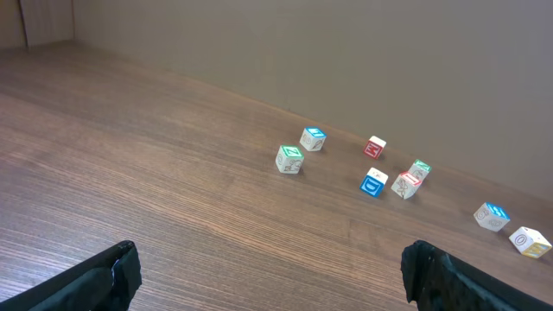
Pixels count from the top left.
* **finger-to-white cube at 289,160 gap:** 32.1 cm.
